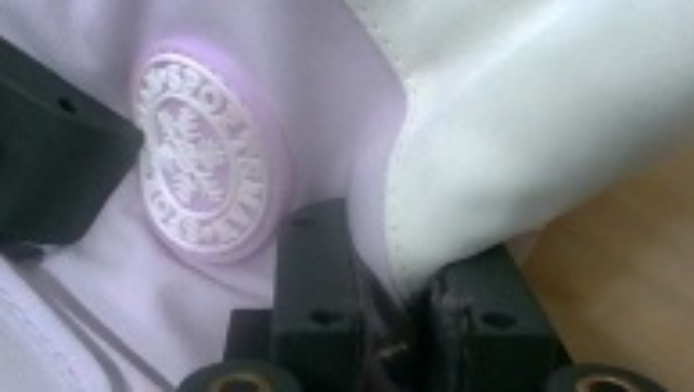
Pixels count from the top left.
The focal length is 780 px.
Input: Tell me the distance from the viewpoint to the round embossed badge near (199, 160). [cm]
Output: I'd estimate 9.6 centimeters.
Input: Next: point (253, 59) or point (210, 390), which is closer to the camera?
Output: Point (210, 390) sits closer.
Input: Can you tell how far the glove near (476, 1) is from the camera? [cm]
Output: Roughly 8.5 centimeters from the viewpoint.
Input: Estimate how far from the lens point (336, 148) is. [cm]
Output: Estimated at 9.7 centimeters.
